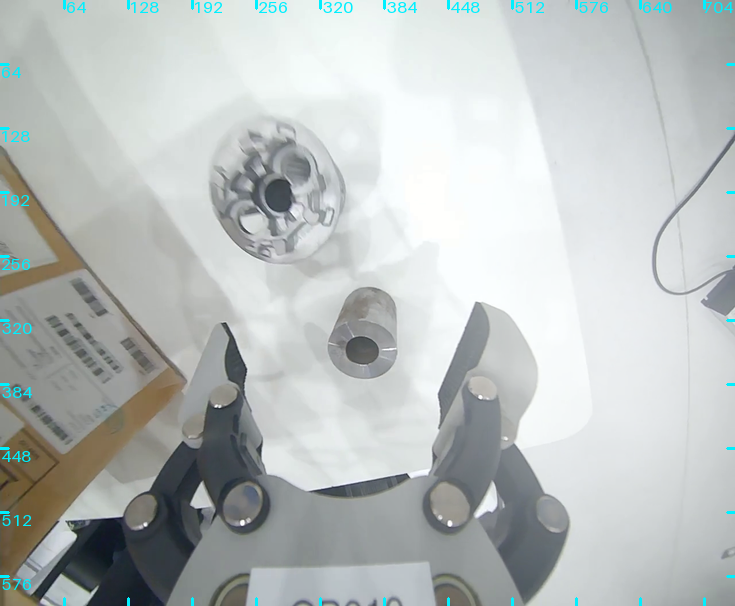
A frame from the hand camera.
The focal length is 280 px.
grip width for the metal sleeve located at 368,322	0.03 meters
